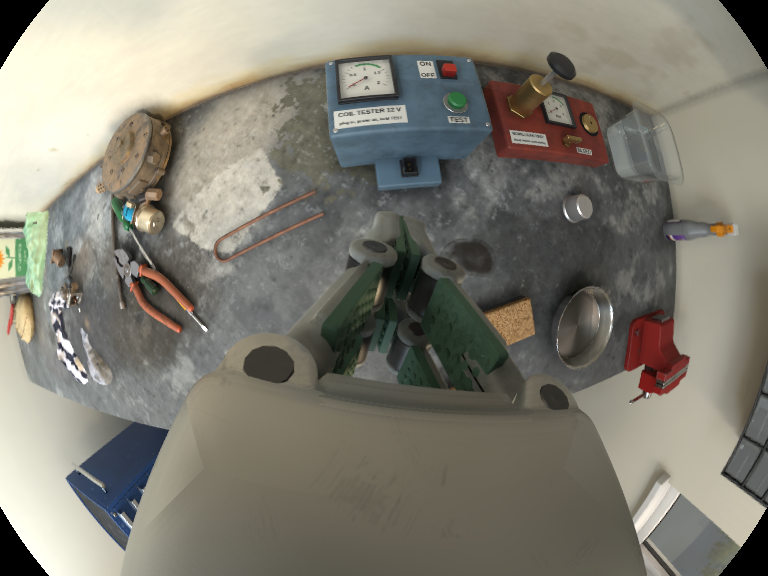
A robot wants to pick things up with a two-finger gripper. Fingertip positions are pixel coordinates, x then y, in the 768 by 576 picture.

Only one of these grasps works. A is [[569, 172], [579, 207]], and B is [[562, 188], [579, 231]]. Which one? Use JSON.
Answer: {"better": "B", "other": "finger_hits_object"}

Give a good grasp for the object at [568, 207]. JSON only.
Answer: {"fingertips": [[569, 190], [577, 226]]}

